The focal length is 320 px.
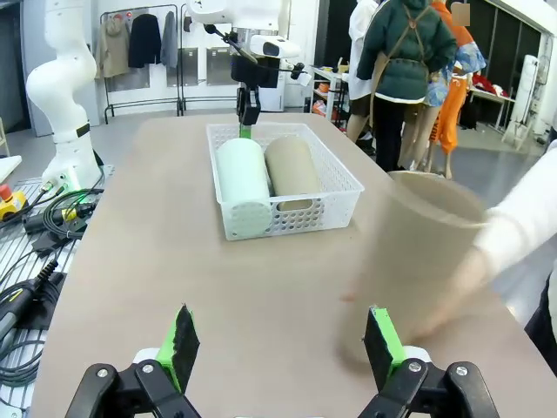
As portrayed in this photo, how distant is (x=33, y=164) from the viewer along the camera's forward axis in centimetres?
248.0

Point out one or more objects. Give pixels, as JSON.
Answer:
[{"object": "red button", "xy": [3, 191]}]

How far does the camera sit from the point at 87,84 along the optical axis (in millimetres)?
712

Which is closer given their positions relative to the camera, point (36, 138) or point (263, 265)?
point (263, 265)

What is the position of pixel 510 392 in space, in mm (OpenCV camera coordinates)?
(261, 196, 247)

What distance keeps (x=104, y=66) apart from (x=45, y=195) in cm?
315.7

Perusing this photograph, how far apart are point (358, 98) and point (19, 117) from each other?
4616 millimetres

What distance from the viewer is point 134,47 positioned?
3.064 m

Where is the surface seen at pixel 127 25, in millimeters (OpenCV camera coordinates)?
(-1816, -2311, 2948)

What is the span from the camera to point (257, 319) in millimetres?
338

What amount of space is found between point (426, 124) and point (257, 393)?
2.296 m

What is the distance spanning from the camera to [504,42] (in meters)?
3.878

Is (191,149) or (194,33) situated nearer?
(191,149)

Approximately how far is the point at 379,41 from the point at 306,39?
2362mm

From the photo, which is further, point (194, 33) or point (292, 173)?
point (194, 33)

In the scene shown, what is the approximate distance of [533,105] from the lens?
398.6 centimetres

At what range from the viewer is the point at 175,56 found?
127.32 inches

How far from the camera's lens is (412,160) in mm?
2276
